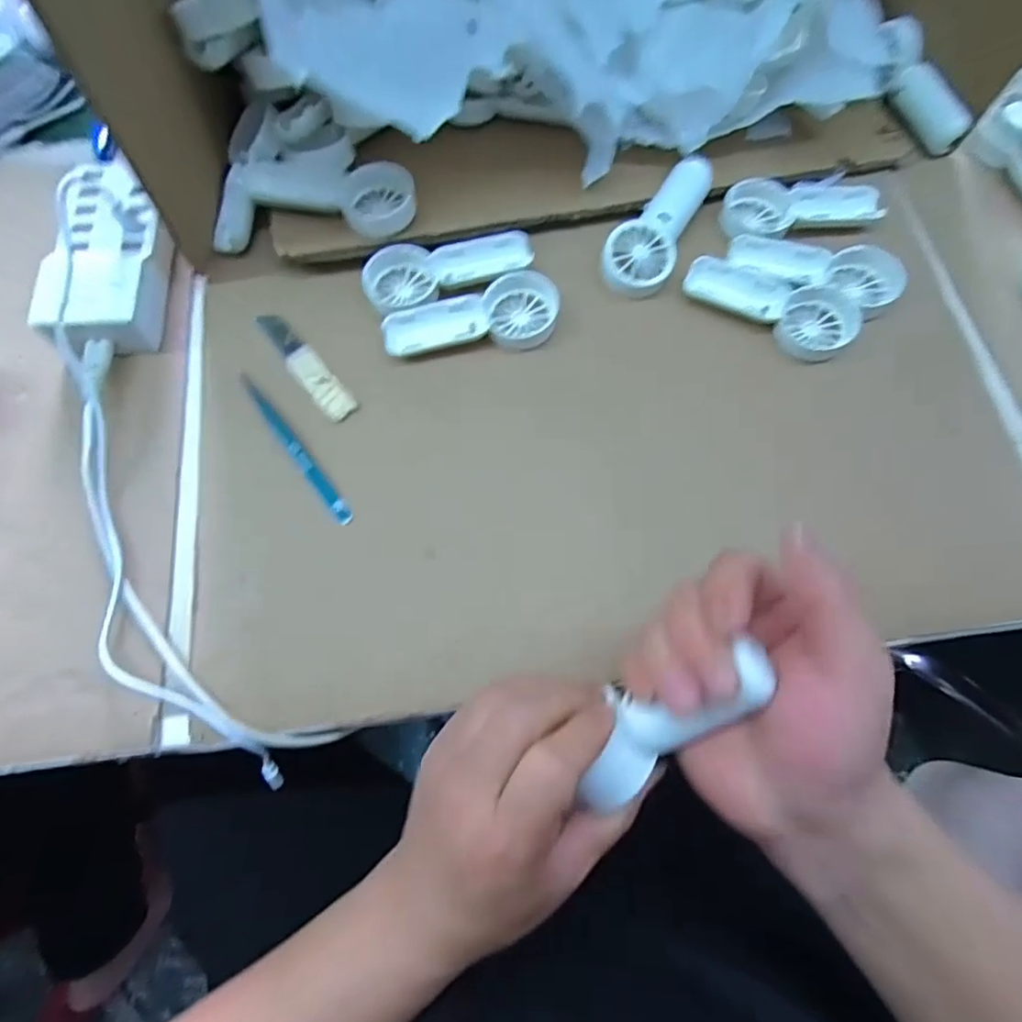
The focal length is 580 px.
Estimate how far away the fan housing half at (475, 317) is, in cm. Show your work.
Opposite edges: (380, 328), (560, 305)
Real size ≈ 11.8 cm
Apparent size = √((560 − 380)² + (328 − 305)²) = 181 px
Distance from the camera = focal length × real size / apparent size = 580 × 11.8 / 181 = 37.8 cm
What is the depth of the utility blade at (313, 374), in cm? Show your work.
Opposite edges: (261, 315), (348, 417)
Real size ≈ 8.7 cm
Apparent size = √((348 − 261)² + (417 − 315)²) = 134 px
Distance from the camera = focal length × real size / apparent size = 580 × 8.7 / 134 = 37.7 cm
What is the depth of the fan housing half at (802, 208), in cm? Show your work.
Opposite edges: (720, 212), (885, 208)
Real size ≈ 11.7 cm
Apparent size = √((885 − 720)² + (212 − 208)²) = 165 px
Distance from the camera = focal length × real size / apparent size = 580 × 11.7 / 165 = 41.1 cm
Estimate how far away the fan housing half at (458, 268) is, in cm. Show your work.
Opposite edges: (363, 288), (529, 237)
Real size ≈ 11.7 cm
Apparent size = √((529 − 363)² + (288 − 237)²) = 174 px
Distance from the camera = focal length × real size / apparent size = 580 × 11.7 / 174 = 39.0 cm
